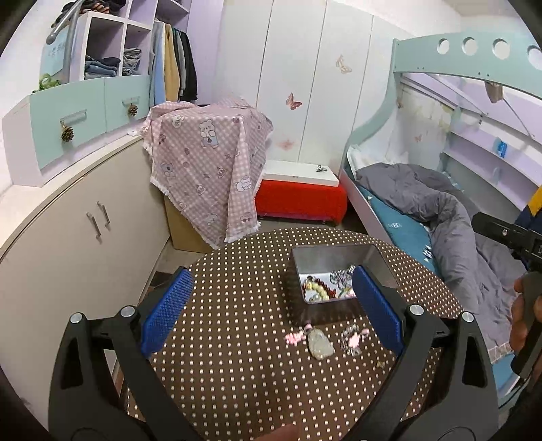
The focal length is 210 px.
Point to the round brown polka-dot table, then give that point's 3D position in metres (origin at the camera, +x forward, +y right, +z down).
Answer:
[237, 305], at (0.267, -0.048, 0.132)

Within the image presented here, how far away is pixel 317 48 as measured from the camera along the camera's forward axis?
3.871ft

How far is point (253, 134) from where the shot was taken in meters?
1.131

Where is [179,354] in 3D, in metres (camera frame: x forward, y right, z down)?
(0.190, -0.112, 0.174)

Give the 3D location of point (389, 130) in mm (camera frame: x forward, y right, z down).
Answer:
(1510, 1010, -682)

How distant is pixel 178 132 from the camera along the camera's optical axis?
2.764 ft

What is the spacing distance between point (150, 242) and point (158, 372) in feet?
3.106

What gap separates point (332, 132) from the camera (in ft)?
5.089

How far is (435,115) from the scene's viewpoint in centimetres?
137.8

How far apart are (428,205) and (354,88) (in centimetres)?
102.6

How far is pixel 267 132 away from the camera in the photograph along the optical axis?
4.544ft

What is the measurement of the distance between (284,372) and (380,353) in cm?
13.6

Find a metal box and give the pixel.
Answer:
(339, 253)

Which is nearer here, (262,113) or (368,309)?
(368,309)

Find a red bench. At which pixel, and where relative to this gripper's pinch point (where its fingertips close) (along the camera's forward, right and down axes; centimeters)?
[300, 198], offset (134.3, 19.9, -11.4)

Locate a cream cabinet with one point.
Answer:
(68, 244)

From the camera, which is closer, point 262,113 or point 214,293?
point 214,293

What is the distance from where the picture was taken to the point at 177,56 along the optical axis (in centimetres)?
91.1

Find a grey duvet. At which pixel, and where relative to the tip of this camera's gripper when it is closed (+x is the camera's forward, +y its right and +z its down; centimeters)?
[440,210], offset (74.9, 93.1, -3.1)

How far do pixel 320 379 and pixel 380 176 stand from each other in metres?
1.396

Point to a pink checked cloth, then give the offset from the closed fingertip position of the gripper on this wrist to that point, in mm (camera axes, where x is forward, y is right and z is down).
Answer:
[207, 163], offset (784, -297, -249)

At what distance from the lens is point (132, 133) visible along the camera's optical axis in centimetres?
74.8

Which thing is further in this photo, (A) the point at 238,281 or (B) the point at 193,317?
(A) the point at 238,281
